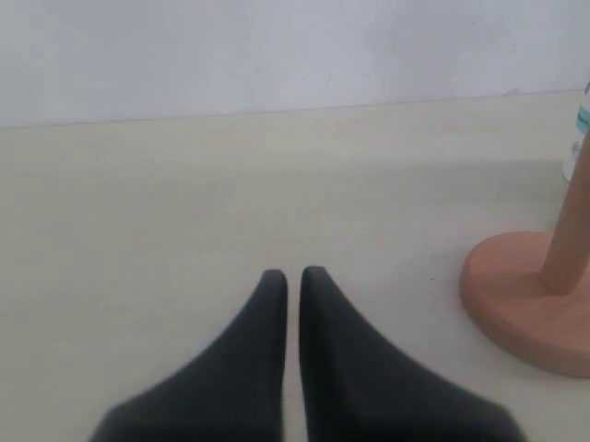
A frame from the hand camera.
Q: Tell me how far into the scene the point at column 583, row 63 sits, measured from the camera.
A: 63.8 centimetres
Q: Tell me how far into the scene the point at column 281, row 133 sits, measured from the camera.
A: 59.0 centimetres
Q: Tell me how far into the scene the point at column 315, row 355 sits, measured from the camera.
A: 8.6 centimetres
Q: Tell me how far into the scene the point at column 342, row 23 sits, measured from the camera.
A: 58.6 centimetres
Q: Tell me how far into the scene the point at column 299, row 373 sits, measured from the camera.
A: 29.3 centimetres
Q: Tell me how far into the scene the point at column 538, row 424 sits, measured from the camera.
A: 25.8 centimetres
